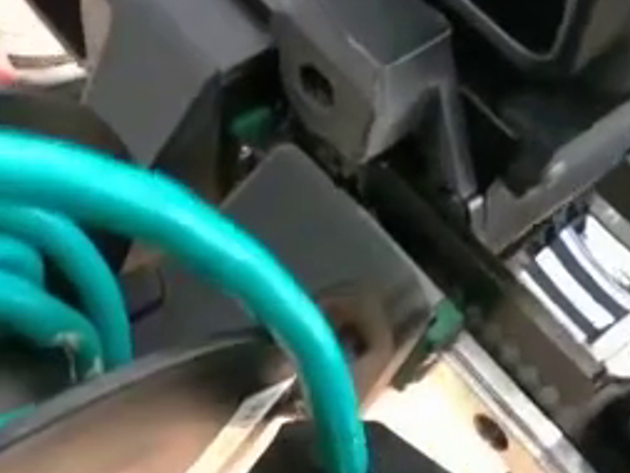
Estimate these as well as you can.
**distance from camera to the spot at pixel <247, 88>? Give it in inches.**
4.8 in

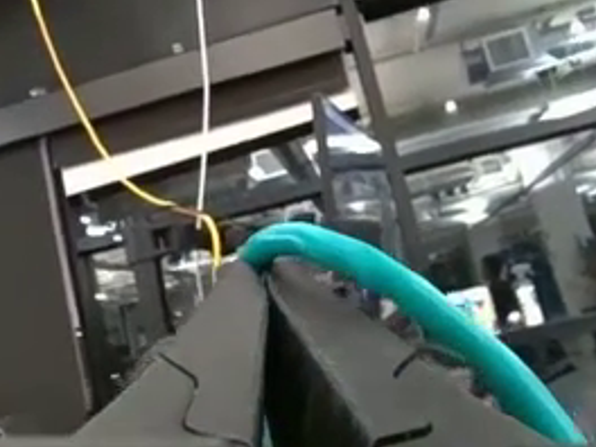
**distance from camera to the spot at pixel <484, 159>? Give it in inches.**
149.6 in

